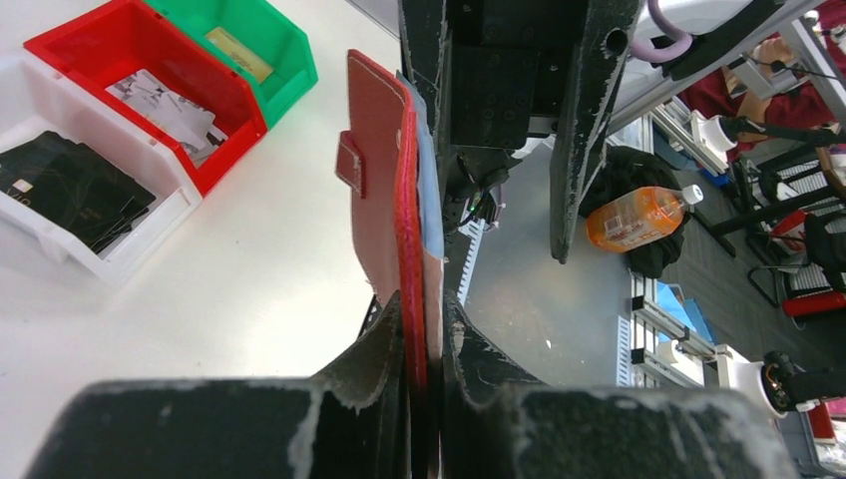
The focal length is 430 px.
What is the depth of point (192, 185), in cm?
43.1
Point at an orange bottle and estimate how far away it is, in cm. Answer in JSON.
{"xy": [641, 217], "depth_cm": 76.2}
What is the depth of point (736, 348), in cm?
286.0
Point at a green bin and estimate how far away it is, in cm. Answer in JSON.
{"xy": [253, 22], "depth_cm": 54.4}
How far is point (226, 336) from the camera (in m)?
0.44
